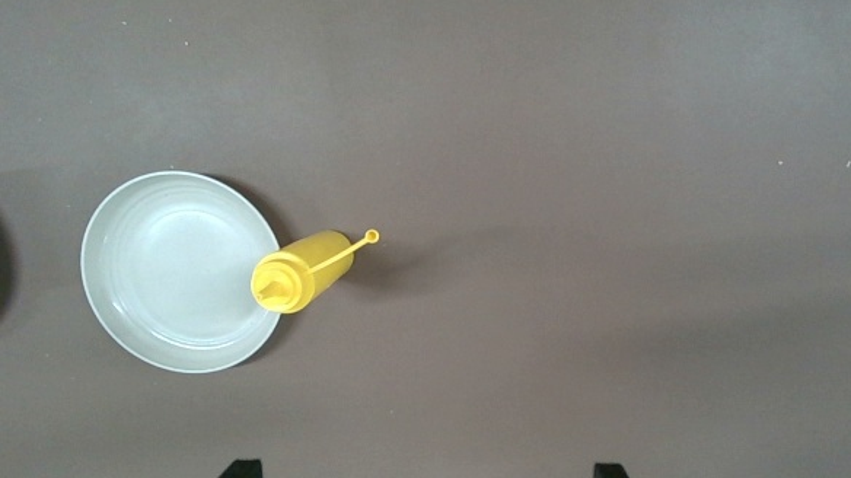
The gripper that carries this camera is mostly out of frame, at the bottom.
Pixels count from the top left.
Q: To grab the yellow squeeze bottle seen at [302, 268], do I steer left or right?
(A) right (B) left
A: (B)
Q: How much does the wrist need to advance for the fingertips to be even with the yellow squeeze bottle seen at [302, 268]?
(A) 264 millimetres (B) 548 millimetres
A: (A)
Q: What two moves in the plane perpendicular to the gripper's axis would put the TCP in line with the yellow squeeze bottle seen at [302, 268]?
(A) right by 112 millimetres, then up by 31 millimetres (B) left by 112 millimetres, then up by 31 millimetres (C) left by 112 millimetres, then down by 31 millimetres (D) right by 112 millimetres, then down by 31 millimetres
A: (B)
